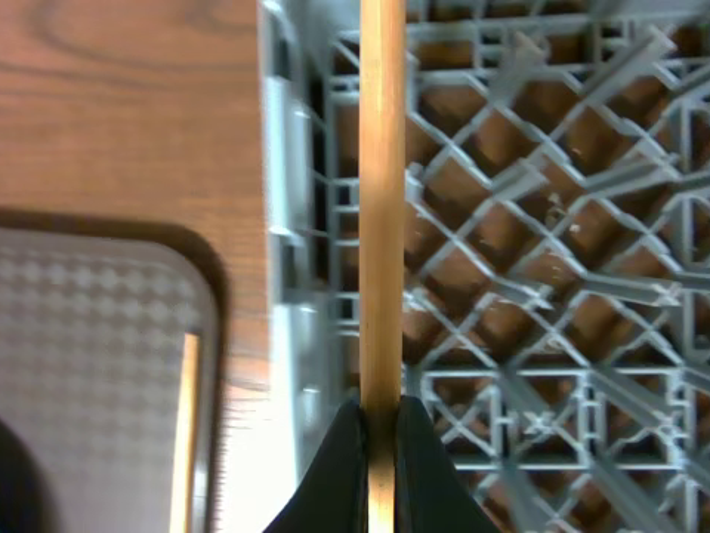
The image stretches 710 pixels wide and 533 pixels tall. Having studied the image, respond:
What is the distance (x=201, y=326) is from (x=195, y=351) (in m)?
0.02

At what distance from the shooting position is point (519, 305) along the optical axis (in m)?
0.28

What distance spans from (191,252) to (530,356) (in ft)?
0.73

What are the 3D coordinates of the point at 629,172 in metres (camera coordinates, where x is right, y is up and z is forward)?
(0.156, 0.053, 0.267)

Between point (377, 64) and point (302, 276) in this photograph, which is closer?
point (377, 64)

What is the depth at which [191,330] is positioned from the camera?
0.31 meters

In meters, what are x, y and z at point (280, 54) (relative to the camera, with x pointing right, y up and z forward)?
(-0.032, 0.092, 0.207)

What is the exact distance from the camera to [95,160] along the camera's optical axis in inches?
12.50

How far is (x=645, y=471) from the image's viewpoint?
0.911 ft

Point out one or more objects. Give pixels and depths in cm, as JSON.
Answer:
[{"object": "grey dishwasher rack", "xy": [567, 222], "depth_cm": 27.9}, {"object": "wooden chopstick", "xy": [377, 194], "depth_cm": 8.7}]

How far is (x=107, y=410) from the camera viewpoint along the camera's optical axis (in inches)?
12.56

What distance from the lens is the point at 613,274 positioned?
0.900 feet

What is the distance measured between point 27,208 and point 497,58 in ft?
1.04

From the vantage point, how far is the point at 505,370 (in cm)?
28.4

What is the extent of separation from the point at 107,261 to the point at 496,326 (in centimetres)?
25.1

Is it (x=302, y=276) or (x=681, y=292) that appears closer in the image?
(x=302, y=276)

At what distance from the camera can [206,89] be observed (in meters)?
0.31

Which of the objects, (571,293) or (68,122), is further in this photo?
(68,122)
